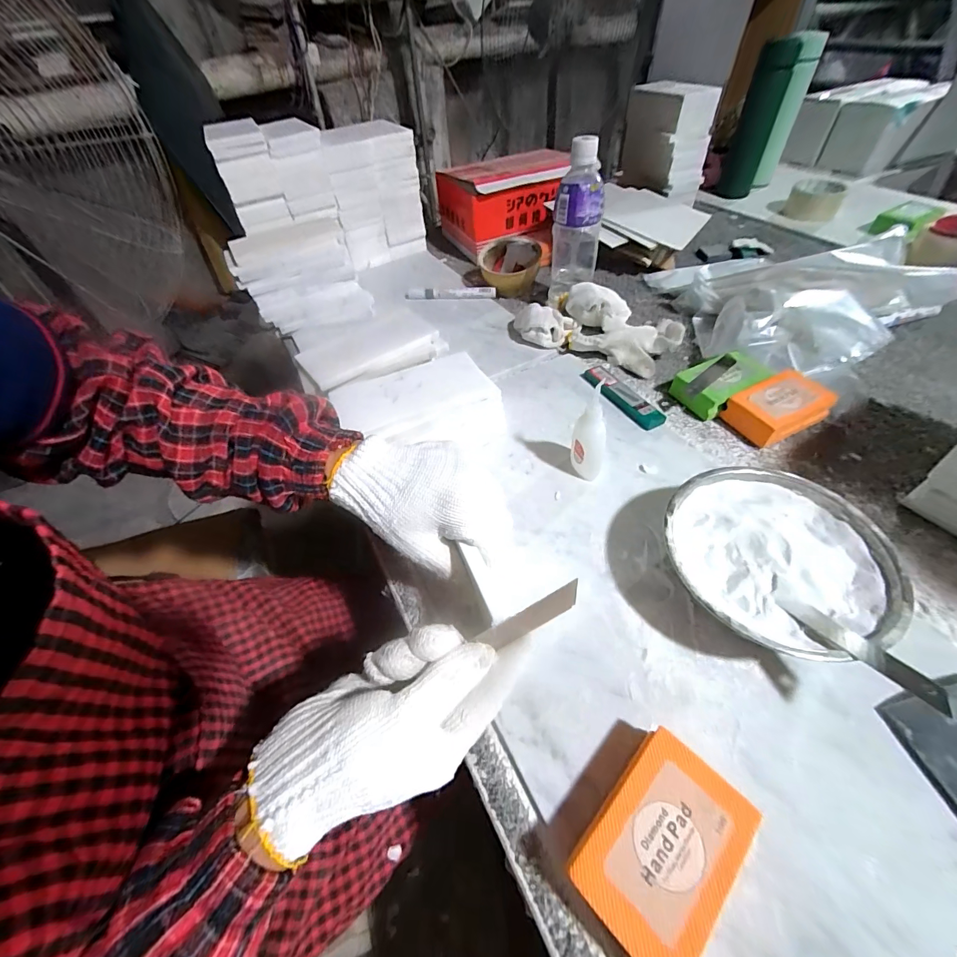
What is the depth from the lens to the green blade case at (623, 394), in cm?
46.7
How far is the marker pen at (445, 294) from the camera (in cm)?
64.9
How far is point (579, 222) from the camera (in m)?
0.514
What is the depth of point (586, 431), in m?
0.361
